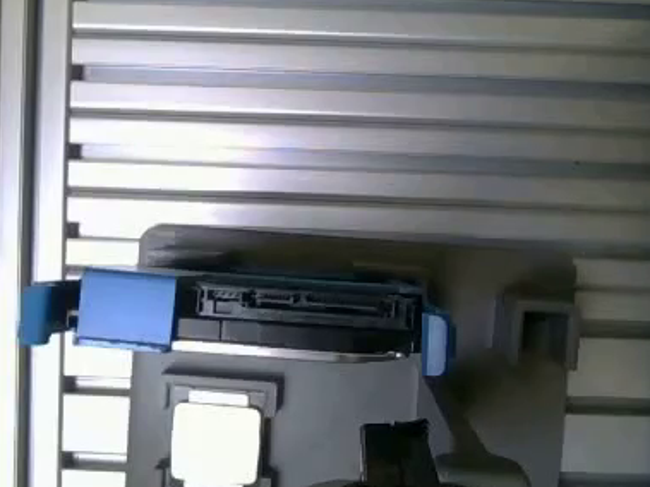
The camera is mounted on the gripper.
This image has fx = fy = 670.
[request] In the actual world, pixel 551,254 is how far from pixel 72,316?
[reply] roughly 23.2 centimetres
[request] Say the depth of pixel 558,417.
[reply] roughly 33.1 centimetres
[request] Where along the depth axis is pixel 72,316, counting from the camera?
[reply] roughly 18.7 centimetres
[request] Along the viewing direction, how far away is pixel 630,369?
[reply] roughly 33.4 centimetres
